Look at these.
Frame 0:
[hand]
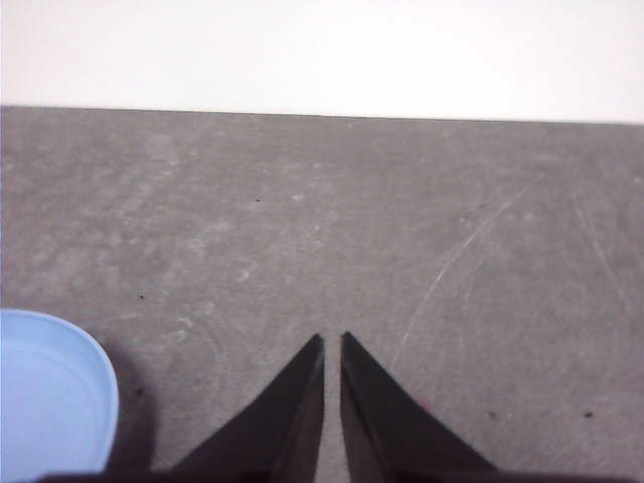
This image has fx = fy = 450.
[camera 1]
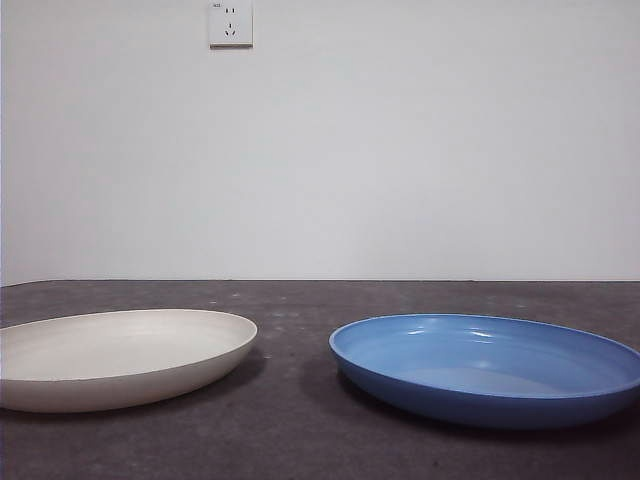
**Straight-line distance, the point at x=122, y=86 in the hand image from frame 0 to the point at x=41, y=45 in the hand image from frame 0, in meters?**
~0.118 meters

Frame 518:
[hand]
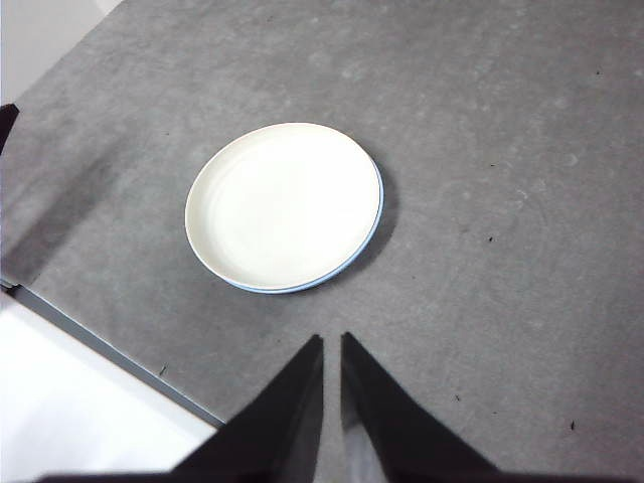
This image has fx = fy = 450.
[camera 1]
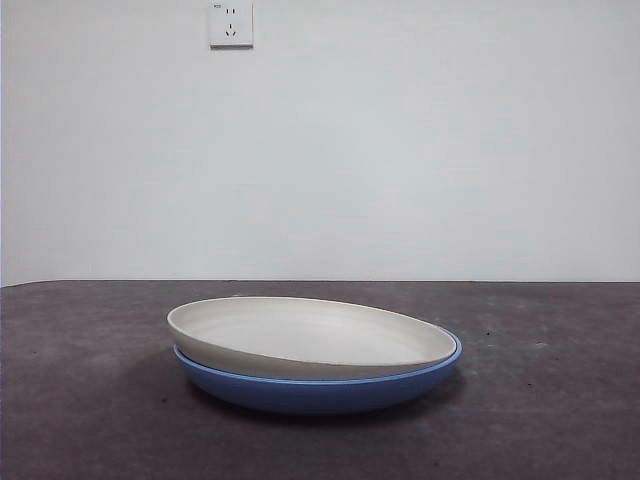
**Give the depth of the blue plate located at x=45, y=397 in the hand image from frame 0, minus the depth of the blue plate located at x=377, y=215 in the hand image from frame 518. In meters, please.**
-0.179 meters

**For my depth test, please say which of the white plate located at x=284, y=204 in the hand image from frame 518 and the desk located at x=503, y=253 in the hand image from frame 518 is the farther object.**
The white plate

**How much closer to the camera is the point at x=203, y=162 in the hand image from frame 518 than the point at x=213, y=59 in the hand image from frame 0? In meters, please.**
0.093 meters

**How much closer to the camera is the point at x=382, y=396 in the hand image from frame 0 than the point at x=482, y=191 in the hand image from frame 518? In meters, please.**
0.363 meters

